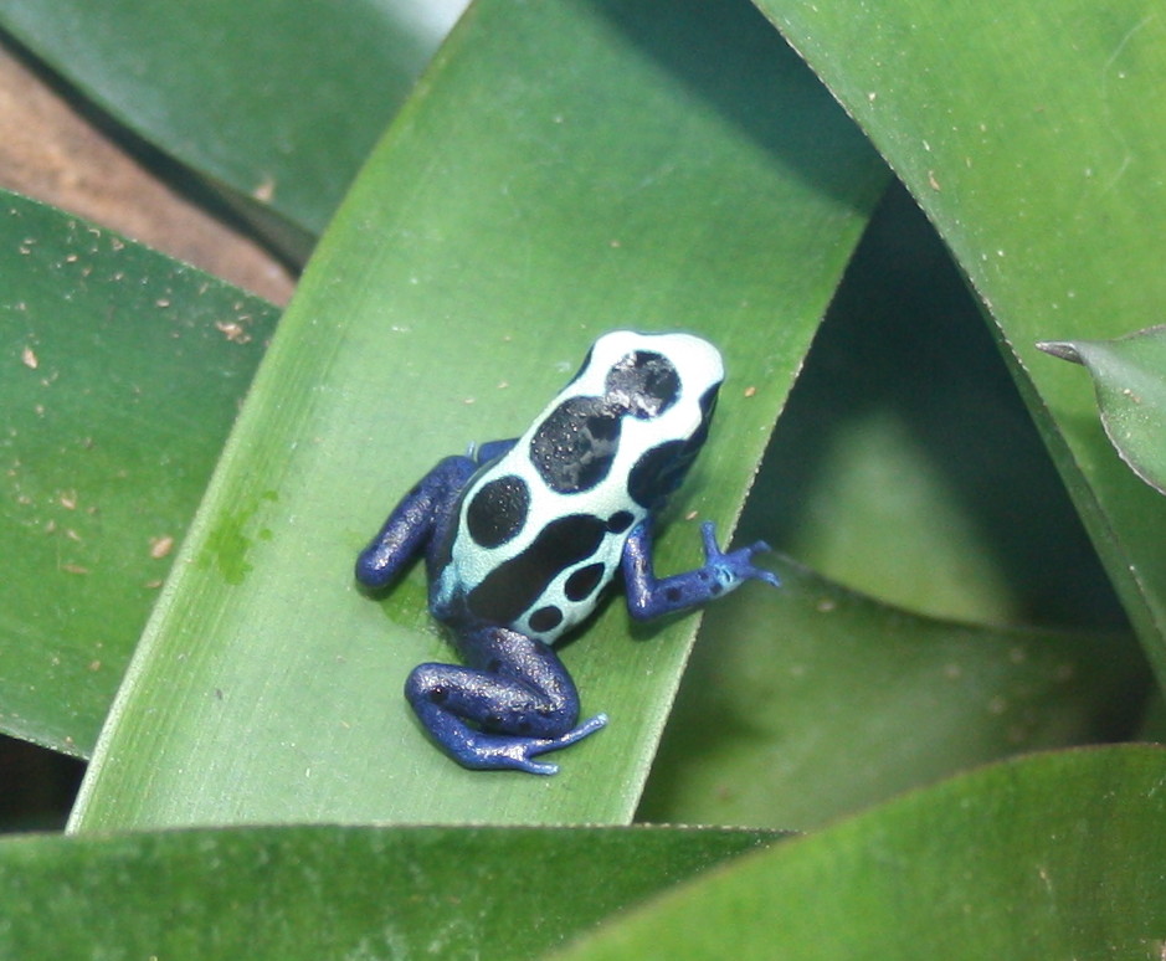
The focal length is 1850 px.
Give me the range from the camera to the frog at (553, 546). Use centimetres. 20.0 centimetres
